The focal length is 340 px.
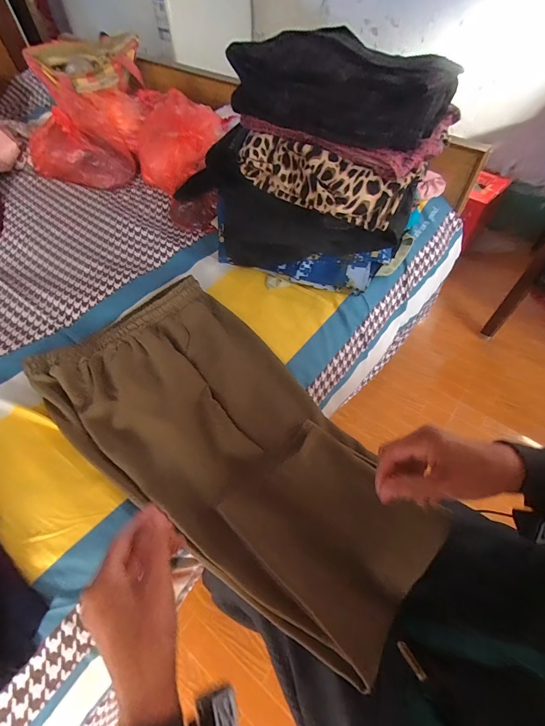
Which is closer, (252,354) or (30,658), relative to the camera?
(30,658)

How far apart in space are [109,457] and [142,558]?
22.1 centimetres

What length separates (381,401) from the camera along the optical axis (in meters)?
1.123

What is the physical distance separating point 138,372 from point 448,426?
37.39 inches

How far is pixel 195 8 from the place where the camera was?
1.198 meters

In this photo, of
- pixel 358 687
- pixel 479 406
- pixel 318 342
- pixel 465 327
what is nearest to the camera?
pixel 358 687

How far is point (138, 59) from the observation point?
1.023 meters

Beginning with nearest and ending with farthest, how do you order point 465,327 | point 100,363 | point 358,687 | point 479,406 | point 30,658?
1. point 358,687
2. point 30,658
3. point 100,363
4. point 479,406
5. point 465,327

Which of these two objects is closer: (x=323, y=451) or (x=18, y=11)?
(x=323, y=451)

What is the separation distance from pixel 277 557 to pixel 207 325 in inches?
15.77

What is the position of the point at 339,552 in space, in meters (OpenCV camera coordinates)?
(0.084, 0.235, 0.419)

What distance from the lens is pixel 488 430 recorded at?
41.84 inches

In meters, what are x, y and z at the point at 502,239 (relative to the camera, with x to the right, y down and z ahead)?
(1.057, -0.569, 1.552)

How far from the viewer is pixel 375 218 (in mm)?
548

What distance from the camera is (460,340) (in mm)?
1301

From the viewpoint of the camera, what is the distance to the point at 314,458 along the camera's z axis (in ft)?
1.551

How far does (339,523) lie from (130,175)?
3.271ft

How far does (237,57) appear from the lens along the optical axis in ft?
1.617

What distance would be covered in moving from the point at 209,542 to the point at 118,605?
0.537 ft

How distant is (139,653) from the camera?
253mm

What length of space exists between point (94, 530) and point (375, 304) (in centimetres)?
63.7

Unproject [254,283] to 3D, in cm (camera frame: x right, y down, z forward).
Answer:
(-3.8, -16.7, 71.3)

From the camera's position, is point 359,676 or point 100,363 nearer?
point 359,676
